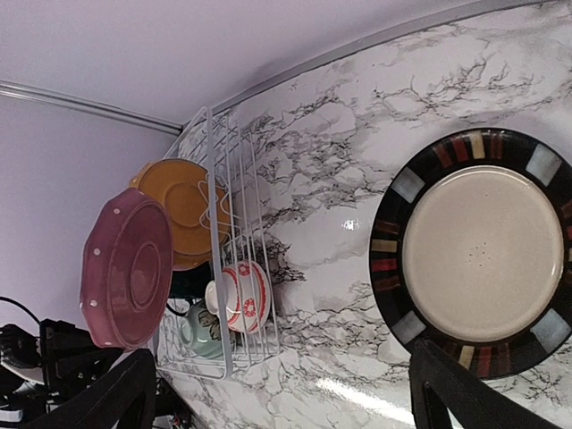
[request] Give me the depth of the pink plate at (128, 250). Use millimetres.
[reply] 279 mm
[request] Find the left/right offset of the pink plate relative to the tips of the gripper. Use millimetres.
[reply] 151 mm left
